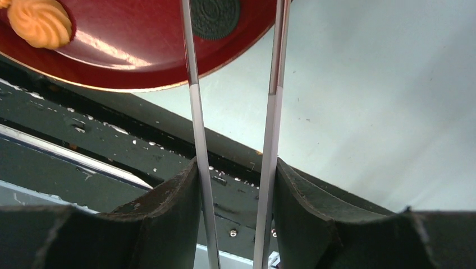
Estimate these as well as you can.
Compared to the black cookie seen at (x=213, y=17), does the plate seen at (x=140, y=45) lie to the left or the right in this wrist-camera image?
left
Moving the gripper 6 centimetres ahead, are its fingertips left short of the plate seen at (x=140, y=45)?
Yes.
